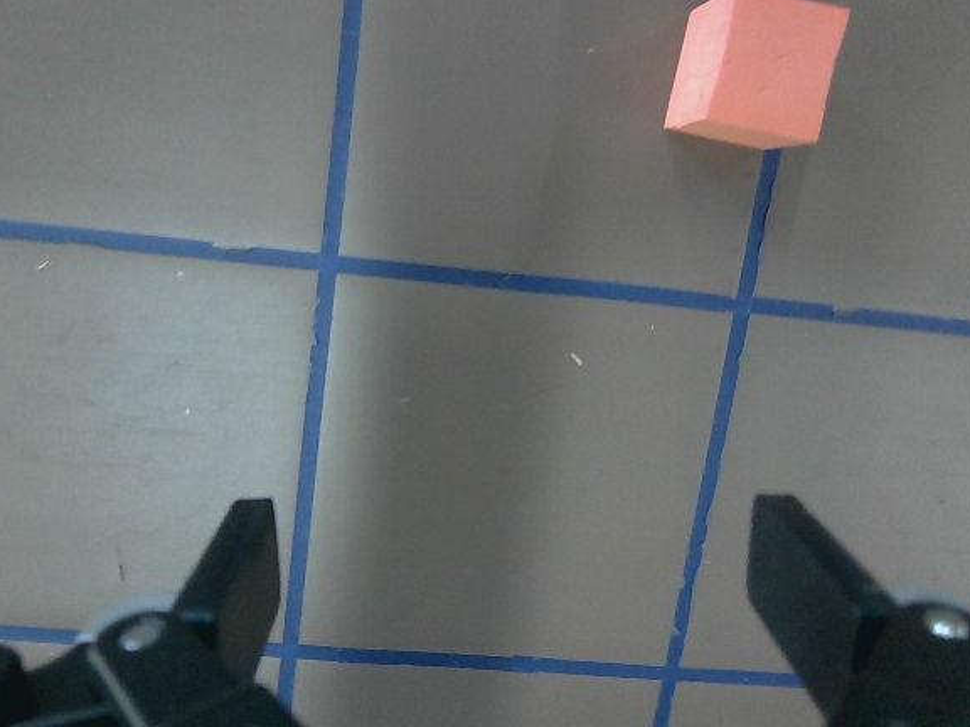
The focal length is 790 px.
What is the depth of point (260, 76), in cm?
42.0
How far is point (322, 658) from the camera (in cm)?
48.5
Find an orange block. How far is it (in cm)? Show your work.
Position in the image: (762, 49)
Opposite edges: (682, 51), (828, 84)
Size in pixels = sqrt((828 - 682)^2 + (84 - 51)^2) = 150 px
Physical size: about 7.7 cm
Depth = focal length * physical size / size in pixels = 790 * 7.7 / 150 = 40.6 cm
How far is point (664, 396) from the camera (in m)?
0.467
